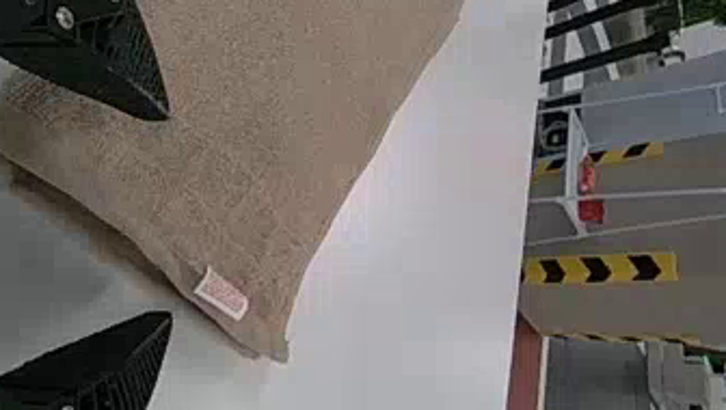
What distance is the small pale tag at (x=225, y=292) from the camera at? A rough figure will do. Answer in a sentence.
The range from the camera to the small pale tag at (x=225, y=292) is 23 cm.
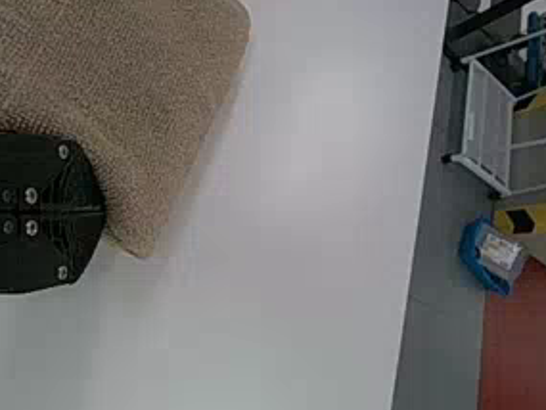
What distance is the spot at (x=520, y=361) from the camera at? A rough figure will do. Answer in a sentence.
The range from the camera to the spot at (x=520, y=361) is 206 cm.
